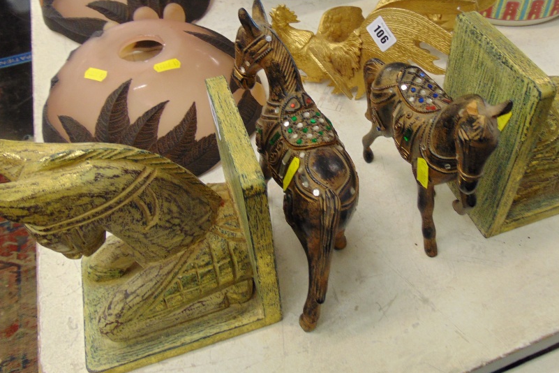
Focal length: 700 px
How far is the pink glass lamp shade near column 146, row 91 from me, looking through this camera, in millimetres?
Around 673 millimetres.
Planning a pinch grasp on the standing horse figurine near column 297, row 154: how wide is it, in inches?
Around 2.5 inches.
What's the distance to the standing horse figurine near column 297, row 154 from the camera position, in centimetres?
Around 54.8 centimetres.
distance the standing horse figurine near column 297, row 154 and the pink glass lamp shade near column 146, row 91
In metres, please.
Around 0.203 metres.
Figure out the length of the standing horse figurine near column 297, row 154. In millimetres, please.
Around 263 millimetres.
